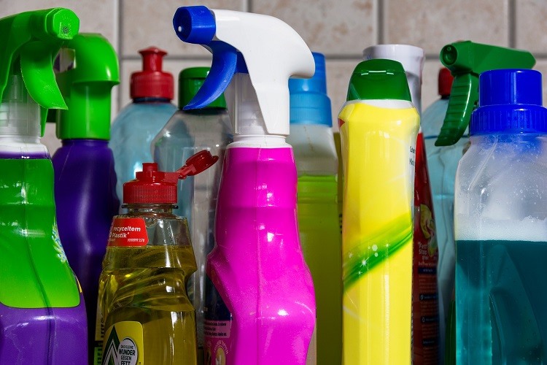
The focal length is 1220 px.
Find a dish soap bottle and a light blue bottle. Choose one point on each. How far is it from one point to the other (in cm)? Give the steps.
Dish soap bottle: pixel (200, 185), depth ≈ 90.0 cm
Light blue bottle: pixel (443, 193), depth ≈ 101.4 cm
Offset across the image ≈ 19.6 cm
Depth offset = 101.4 - 90.0 = 11.4 cm
Total distance = √(offset across the image² + depth offset²) = √(19.6² + 11.4²) = 22.7 cm
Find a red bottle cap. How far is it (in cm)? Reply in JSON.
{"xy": [163, 180], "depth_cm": 83.5}
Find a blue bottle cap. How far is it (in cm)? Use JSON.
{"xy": [311, 97], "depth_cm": 94.3}
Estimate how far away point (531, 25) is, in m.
1.158
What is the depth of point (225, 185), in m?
0.831
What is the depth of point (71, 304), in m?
0.817
